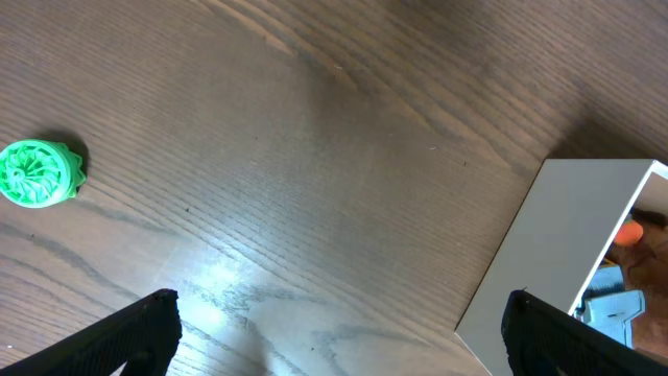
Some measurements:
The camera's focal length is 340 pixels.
(1) What distance is pixel (488, 213) from the camera at?
Solution: Approx. 31.6 cm.
(2) How far from pixel (296, 130) is pixel (263, 251)?
Solution: Approx. 11.0 cm.
(3) Depth estimate for pixel (485, 332), please.
Solution: Approx. 28.4 cm.
(4) Give me the direct distance from pixel (222, 277) to pixel (538, 177).
Solution: Approx. 30.3 cm.
